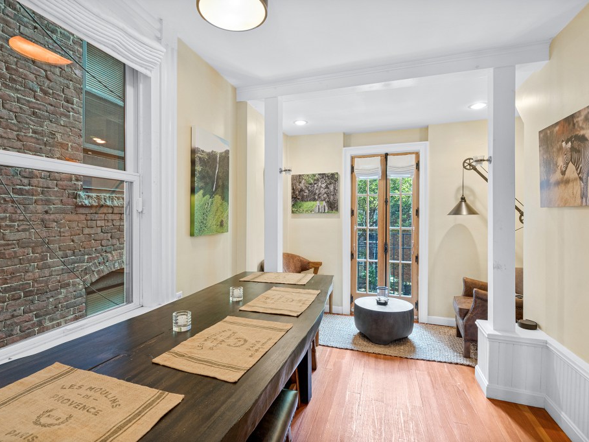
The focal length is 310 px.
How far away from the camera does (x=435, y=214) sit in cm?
414

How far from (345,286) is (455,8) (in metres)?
3.41

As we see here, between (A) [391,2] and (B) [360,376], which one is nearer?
(A) [391,2]

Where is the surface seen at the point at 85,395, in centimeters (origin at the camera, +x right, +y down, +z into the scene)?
(-51, 43, 75)

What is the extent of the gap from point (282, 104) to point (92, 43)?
1.71 m

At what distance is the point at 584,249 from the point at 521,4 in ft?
4.89

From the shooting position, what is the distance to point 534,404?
7.46 feet

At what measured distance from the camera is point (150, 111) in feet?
6.36

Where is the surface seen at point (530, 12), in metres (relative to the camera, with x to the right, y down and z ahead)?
(1.43, -1.26, 1.94)

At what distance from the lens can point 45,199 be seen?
4.61ft

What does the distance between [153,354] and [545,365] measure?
261 centimetres

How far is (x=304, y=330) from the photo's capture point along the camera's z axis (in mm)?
1225

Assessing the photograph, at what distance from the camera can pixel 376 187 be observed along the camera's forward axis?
453 cm

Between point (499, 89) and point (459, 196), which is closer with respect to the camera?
point (499, 89)

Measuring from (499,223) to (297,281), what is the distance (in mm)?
1553

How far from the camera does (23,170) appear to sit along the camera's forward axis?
132cm

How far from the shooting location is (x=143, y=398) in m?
0.75

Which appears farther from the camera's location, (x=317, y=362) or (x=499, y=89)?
(x=317, y=362)

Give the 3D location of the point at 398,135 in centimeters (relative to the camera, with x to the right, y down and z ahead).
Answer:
(143, -118, 436)

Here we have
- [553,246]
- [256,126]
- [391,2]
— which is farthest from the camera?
[256,126]

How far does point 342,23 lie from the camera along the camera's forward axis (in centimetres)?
200

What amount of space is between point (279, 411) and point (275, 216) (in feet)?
6.22

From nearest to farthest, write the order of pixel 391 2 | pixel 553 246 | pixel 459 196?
pixel 391 2, pixel 553 246, pixel 459 196
